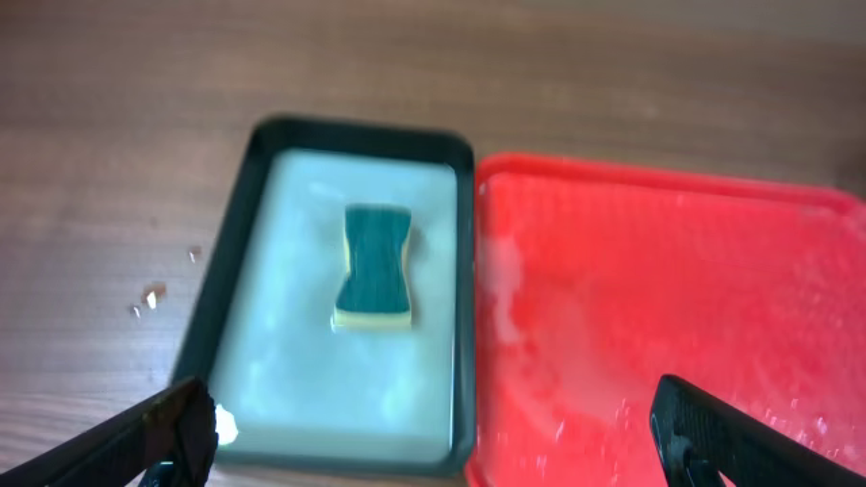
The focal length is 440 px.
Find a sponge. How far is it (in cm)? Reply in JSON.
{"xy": [374, 306], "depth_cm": 30.6}
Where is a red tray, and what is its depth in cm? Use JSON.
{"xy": [656, 271], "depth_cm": 38.0}
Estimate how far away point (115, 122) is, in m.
0.402
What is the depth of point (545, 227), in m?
0.389
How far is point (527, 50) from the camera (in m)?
0.513
